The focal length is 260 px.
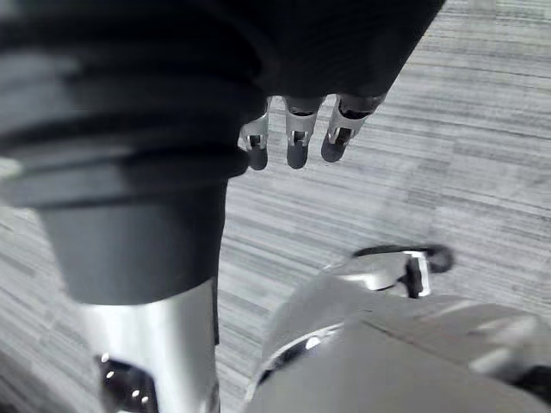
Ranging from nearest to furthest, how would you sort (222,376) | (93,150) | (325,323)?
(93,150), (325,323), (222,376)

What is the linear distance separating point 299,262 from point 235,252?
0.18 metres

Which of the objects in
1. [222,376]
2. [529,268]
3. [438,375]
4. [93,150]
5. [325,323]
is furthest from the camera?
[222,376]

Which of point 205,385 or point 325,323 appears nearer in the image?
point 205,385

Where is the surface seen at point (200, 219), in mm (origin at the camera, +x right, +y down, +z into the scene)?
(-15, 1, 56)

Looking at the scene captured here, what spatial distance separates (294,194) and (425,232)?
0.30m

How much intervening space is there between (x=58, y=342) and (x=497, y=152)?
143.3 centimetres

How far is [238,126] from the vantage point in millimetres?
60

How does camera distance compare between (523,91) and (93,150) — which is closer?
(93,150)

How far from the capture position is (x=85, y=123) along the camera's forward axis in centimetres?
4.3

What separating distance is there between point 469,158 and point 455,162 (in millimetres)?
26

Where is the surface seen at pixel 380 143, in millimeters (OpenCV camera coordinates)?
(258, -167, 595)

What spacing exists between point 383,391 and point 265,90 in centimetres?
13.2

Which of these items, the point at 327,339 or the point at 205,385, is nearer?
the point at 205,385

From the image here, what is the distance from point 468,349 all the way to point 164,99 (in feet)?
0.61

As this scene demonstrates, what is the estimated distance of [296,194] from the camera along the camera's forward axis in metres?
0.66

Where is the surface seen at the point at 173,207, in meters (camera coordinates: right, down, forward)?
(-0.019, -0.002, 0.051)

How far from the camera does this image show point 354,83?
0.09m

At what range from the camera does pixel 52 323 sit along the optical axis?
3.162 ft

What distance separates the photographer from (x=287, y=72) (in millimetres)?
72

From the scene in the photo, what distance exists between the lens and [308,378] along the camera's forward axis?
5.11 inches

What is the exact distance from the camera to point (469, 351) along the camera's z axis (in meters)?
0.14

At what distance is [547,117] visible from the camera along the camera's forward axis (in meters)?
0.49
